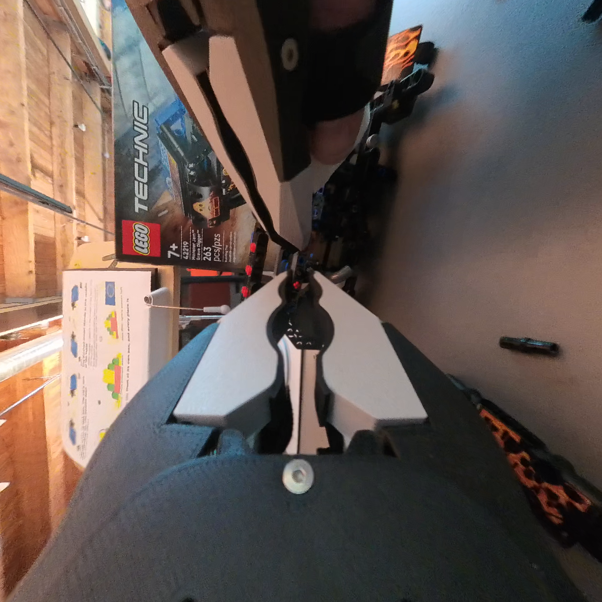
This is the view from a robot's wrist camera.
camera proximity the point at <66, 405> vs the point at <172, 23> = The point at <172, 23>.
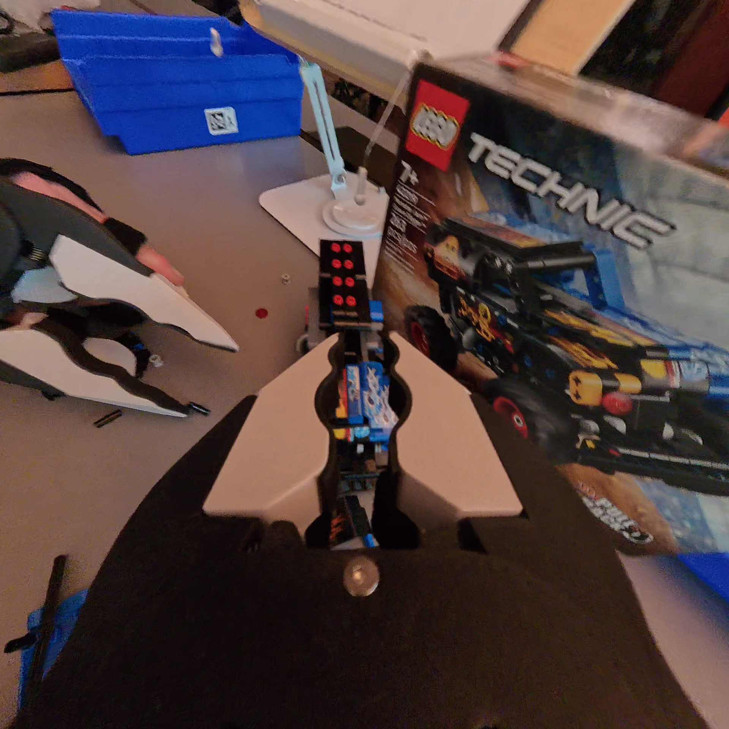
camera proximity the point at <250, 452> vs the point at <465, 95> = The point at <250, 452>.
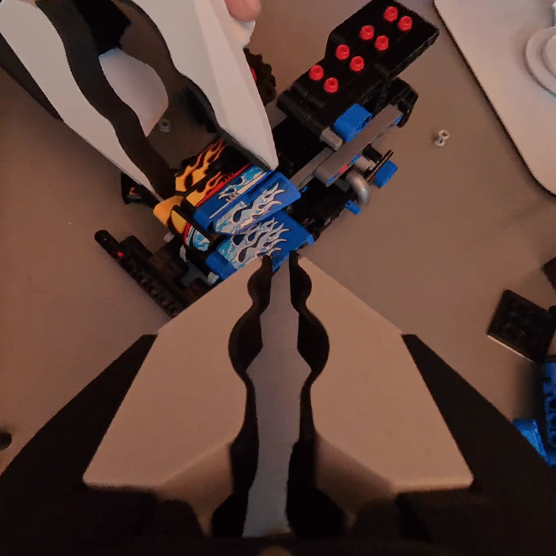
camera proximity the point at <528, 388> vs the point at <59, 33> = The point at <59, 33>.
